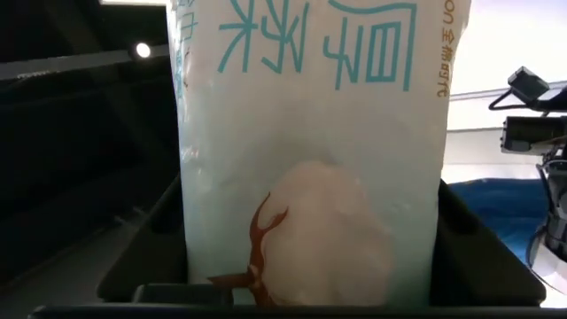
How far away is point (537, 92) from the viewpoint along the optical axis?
464 mm

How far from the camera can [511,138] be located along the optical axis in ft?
1.595

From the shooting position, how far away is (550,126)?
0.469 metres

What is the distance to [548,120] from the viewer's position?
18.52 inches
